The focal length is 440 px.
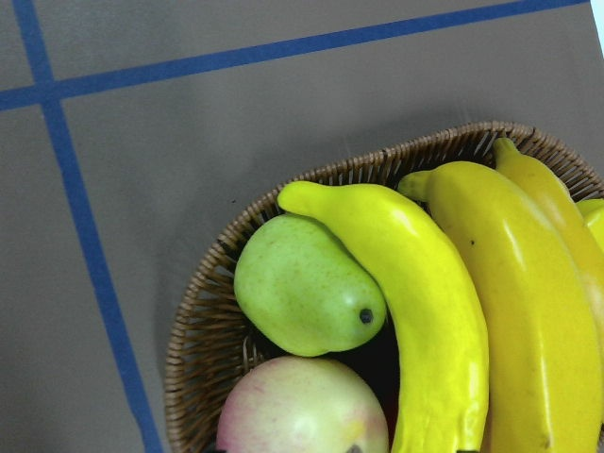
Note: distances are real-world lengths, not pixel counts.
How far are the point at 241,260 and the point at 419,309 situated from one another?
8.0 cm

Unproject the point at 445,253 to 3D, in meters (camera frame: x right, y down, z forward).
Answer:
(0.055, 0.011, 0.166)

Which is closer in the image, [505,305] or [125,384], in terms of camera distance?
[505,305]

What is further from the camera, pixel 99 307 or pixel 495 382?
pixel 99 307

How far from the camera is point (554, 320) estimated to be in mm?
161

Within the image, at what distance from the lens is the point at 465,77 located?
307mm

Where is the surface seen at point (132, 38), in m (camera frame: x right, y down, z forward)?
(-0.095, -0.105, 0.243)

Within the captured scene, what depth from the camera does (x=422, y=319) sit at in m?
0.162

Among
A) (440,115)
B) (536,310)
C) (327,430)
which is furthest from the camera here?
(440,115)

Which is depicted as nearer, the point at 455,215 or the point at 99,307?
the point at 455,215

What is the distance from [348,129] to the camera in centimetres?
27.9

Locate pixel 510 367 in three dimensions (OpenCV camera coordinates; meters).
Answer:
(0.079, 0.054, 0.164)

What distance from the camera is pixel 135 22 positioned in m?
0.244

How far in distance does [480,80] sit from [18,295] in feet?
1.045

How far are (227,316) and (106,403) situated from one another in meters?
0.080

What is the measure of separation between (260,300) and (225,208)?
0.084 meters

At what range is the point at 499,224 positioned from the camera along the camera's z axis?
0.172 meters

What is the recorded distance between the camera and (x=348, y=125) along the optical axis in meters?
0.279

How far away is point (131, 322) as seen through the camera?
23.7 cm

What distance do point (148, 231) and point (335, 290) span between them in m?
0.122

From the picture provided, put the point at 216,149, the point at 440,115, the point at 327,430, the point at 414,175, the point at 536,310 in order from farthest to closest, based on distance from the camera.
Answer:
the point at 440,115 → the point at 216,149 → the point at 414,175 → the point at 327,430 → the point at 536,310

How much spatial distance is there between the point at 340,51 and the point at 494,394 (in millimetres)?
215

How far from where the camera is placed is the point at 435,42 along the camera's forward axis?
301 mm
